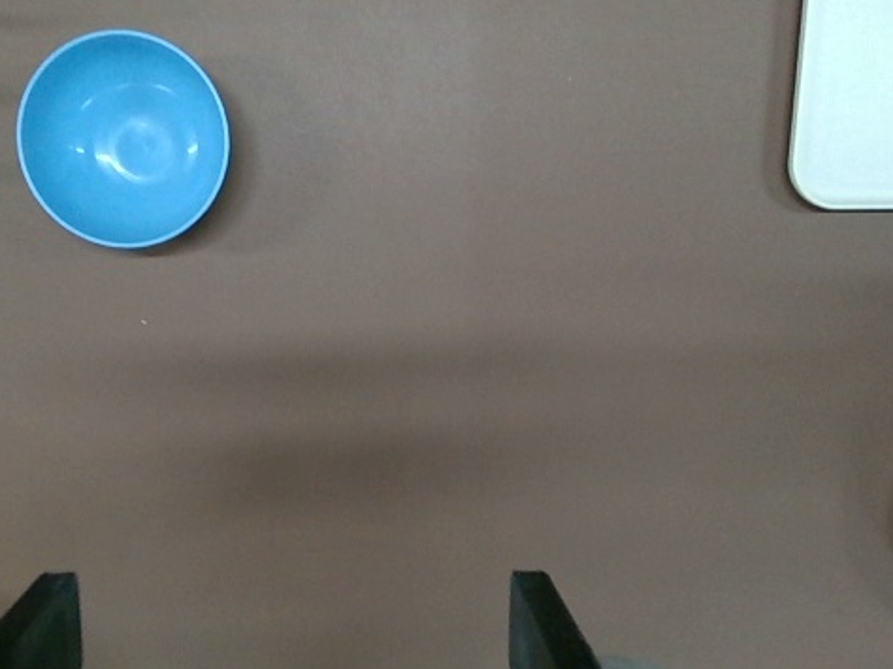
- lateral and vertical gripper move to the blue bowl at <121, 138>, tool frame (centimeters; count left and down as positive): (14.2, -15.0)
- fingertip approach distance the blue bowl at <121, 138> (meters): 0.346
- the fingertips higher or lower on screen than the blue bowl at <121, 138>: lower
